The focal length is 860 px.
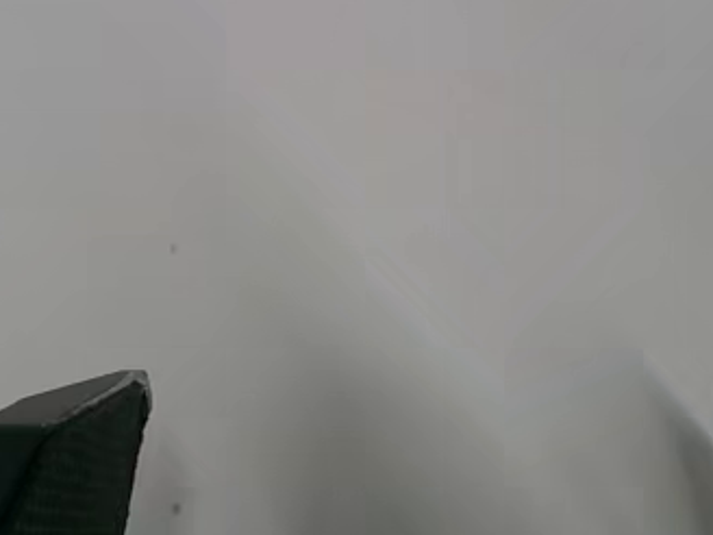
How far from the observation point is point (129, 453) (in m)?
0.10

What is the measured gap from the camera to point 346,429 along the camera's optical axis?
0.400 ft

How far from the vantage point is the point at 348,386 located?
4.94 inches

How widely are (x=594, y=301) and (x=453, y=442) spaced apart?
0.099 ft

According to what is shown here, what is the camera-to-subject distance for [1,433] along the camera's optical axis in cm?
7.2

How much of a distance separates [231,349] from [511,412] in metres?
0.04

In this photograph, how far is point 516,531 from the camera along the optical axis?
0.11m

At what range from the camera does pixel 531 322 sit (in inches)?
4.98

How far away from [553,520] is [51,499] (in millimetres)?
66

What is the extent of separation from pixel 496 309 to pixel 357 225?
0.03m

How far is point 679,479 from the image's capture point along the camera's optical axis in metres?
0.11

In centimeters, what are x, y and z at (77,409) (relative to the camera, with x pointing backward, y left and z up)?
(-8.0, 2.6, -1.3)

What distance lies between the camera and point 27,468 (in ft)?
0.22

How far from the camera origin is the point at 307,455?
0.12 meters

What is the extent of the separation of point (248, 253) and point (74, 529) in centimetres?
6.9

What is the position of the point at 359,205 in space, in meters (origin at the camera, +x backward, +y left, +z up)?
(-0.144, -0.001, 0.010)

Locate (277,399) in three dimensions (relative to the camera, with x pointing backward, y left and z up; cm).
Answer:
(-12.6, 1.2, -1.9)
